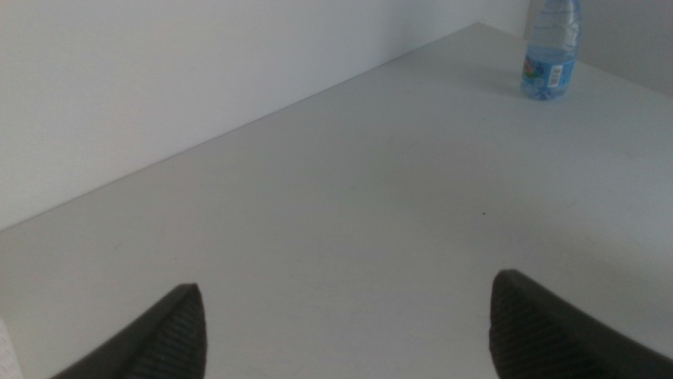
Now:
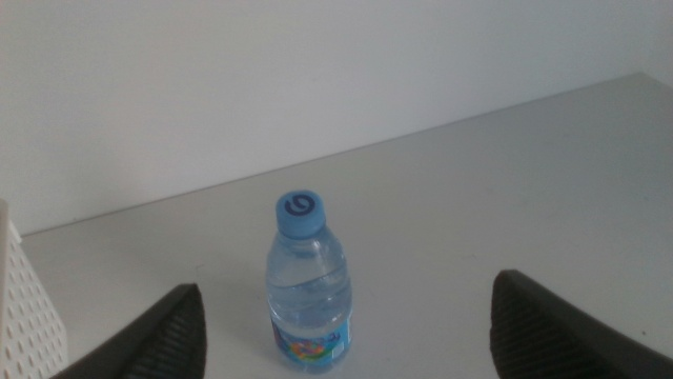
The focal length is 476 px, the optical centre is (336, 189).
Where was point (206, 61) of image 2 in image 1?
[88, 64]
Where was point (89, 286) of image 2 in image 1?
[19, 282]
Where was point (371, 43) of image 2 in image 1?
[237, 28]
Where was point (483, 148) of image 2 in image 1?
[354, 106]
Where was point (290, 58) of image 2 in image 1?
[166, 51]
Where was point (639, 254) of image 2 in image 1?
[478, 163]
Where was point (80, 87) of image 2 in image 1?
out of view
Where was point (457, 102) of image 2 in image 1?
[327, 70]
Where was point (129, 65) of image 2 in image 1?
[16, 79]
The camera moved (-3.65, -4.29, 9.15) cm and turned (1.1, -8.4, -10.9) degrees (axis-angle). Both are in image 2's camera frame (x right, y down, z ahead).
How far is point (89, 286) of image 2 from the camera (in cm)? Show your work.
Match in image 1: (19, 282)
Lens distortion: small
Without the rotation = (19, 282) rotated by (-1.1, 8.4, 10.9) degrees = (99, 233)
Disparity in y = 233 - 286 = -53 px
Pixels from centre = 233 - 189 = 44 px
Depth = (focal length · move down - pixels from centre · move ahead) / disparity = (476 · (-4.29) - 44 · 9.15) / (-53) = (-2042.04 - 402.6) / (-53) = -2444.64 / (-53) = 46.1 cm
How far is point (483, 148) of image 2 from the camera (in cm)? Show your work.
Match in image 1: (354, 106)
Lens distortion: small
Without the rotation = (354, 106) rotated by (-1.1, 8.4, 10.9) degrees = (439, 126)
Disparity in x = 439 - 483 = -44 px
Pixels from centre = 439 - 336 = 103 px
Depth = (focal length · move right - pixels from centre · move ahead) / disparity = (476 · (-3.65) - 103 · 9.15) / (-44) = (-1737.4 - 942.45) / (-44) = -2679.85 / (-44) = 60.9 cm
